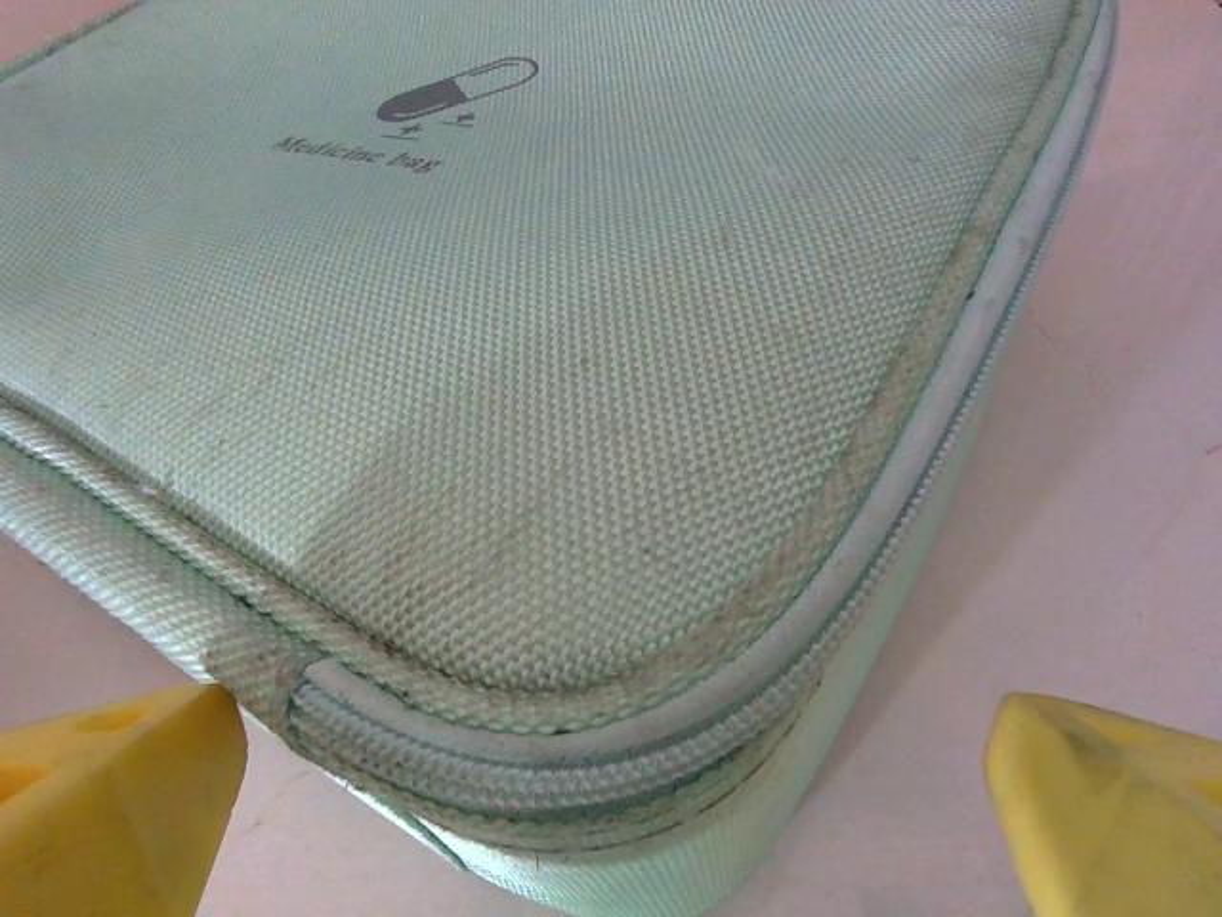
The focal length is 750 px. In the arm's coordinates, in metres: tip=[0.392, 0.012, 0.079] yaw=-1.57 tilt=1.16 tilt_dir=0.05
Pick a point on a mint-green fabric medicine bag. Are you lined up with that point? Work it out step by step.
Mint-green fabric medicine bag: pixel (533, 346)
Spot straight below the gripper: (618, 726)
Offset right in the image ≈ -0.010 m
Offset up in the image ≈ 0.046 m
Image right, in the arm's axes = (cos(yaw), sin(yaw)) = (cos(-1.57), sin(-1.57)) = (0.001, -1.000)
Image up, in the arm's axes = (-sin(yaw), cos(yaw)) = (1.000, 0.001)
Move = offset right · image right + offset up · image up = -0.010 · (0.001, -1.000) + 0.046 · (1.000, 0.001) = (0.046, 0.010) m
New position = tip + move = (0.392, 0.012) + (0.046, 0.010) = (0.438, 0.022) m
Length of the move = √(0.046² + 0.010²) = 0.047 m
Lined up (within 0.02 m)? 0.047 ≥ 0.02, so no
